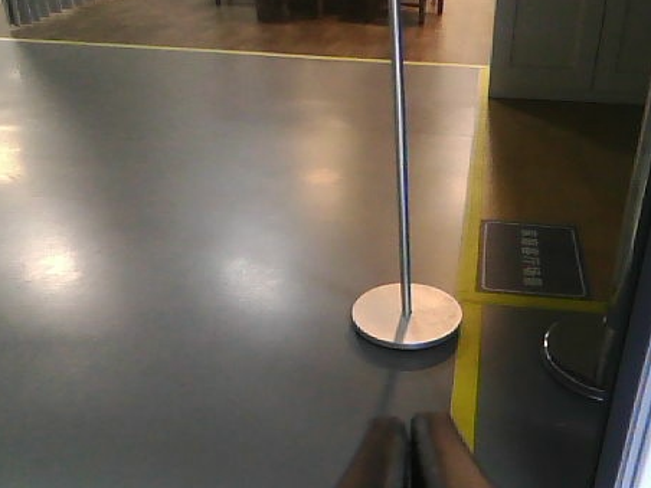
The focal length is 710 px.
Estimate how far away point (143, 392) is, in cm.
152.6
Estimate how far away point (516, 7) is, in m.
3.257
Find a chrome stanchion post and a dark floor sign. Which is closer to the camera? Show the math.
Chrome stanchion post: at (405, 314), depth ~ 172.8 cm
Dark floor sign: at (527, 258), depth ~ 204.7 cm
Compare the depths: 172.8 < 204.7
Closer to the camera: chrome stanchion post
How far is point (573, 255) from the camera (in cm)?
206.5
